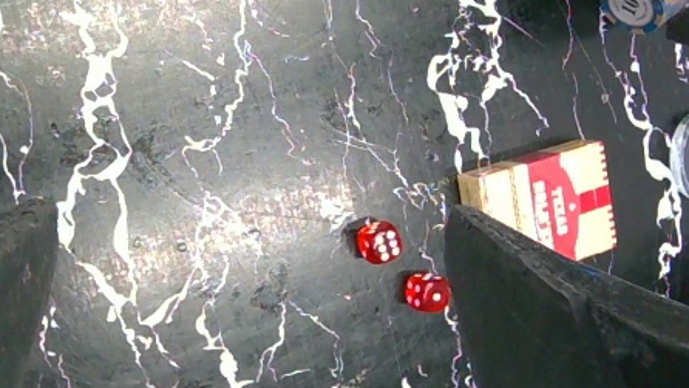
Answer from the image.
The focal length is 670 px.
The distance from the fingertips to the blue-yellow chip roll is 342 millimeters.
